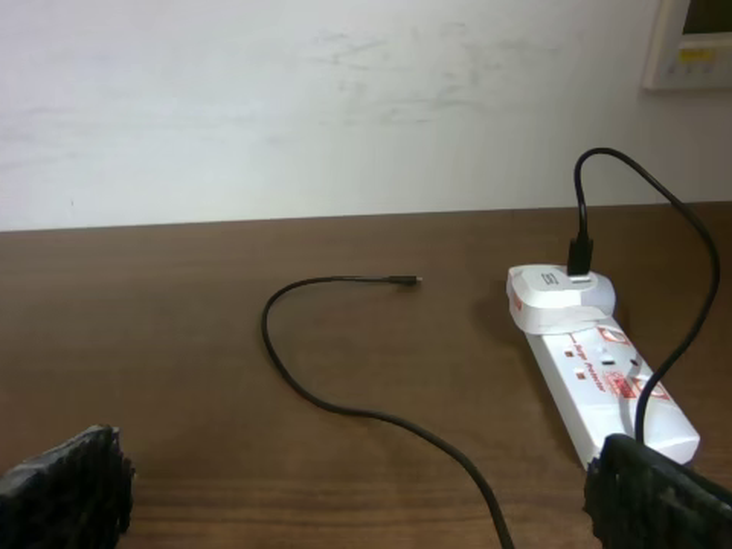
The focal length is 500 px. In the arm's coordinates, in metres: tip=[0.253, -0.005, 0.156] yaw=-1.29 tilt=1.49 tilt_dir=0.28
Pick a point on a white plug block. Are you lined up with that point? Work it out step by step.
White plug block: at (597, 371)
Going straight down, the gripper lands: below the image
Offset right in the image: about 0.145 m
Offset up in the image: about 0.186 m
Image right, in the arm's axes = (cos(yaw), sin(yaw)) = (cos(-1.29), sin(-1.29)) = (0.277, -0.961)
Image up, in the arm's axes = (-sin(yaw), cos(yaw)) = (0.961, 0.277)
Move = offset right * image right + offset up * image up = 0.145 * (0.277, -0.961) + 0.186 * (0.961, 0.277) = (0.219, -0.088) m
Goal = tip + move = (0.253, -0.005) + (0.219, -0.088) = (0.472, -0.093) m
Distance to move = sqrt(0.219^2 + (-0.088)^2) = 0.236 m
Lined up (within 0.02 m)? 0.236 >= 0.02, so no
